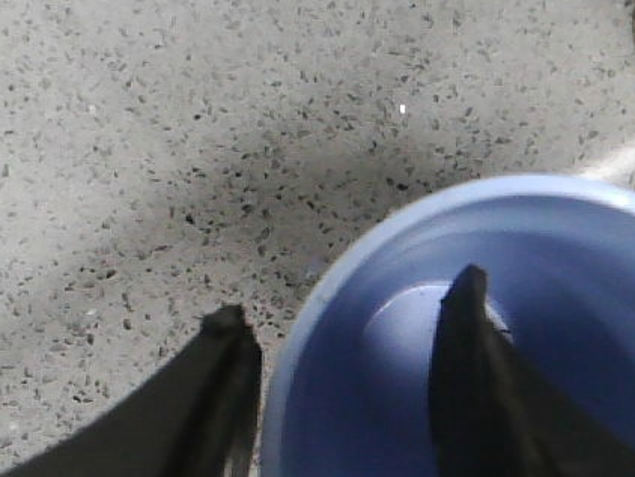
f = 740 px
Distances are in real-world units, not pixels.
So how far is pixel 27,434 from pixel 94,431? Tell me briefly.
Just about 14.1 cm.
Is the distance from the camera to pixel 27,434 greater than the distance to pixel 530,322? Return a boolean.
true
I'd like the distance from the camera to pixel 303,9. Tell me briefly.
Depth: 21.5 cm.
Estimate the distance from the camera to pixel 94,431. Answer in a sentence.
Its depth is about 8.3 cm.
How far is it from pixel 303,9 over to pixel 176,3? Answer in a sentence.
The distance is about 3.7 cm.
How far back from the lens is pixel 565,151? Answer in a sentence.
I'd say 20.8 cm.
